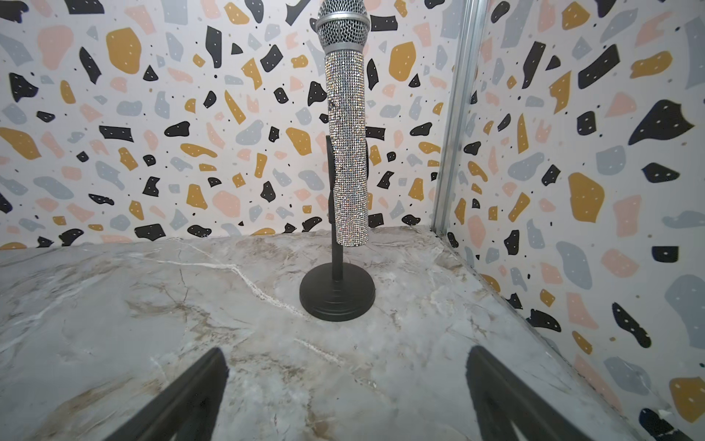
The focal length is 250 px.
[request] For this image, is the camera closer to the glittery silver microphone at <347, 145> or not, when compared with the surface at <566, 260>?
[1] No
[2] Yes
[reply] 2
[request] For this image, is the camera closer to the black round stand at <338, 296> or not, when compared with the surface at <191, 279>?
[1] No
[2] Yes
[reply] 2
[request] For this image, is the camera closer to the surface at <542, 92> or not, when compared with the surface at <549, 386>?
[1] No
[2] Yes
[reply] 1
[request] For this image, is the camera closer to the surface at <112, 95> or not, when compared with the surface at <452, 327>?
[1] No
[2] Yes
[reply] 1
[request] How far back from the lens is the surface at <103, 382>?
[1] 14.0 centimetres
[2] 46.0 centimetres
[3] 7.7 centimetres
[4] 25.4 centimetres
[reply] 4
